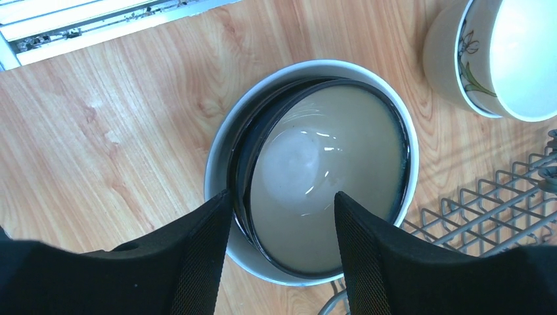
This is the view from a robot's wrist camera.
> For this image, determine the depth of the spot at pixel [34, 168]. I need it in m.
Around 0.196 meters
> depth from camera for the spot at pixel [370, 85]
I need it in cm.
Around 17.8 centimeters
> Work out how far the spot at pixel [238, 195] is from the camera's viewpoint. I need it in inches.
Around 6.2 inches
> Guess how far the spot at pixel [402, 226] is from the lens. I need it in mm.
Around 317 millimeters
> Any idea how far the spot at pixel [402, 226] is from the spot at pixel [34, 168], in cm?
Around 33.9 centimeters
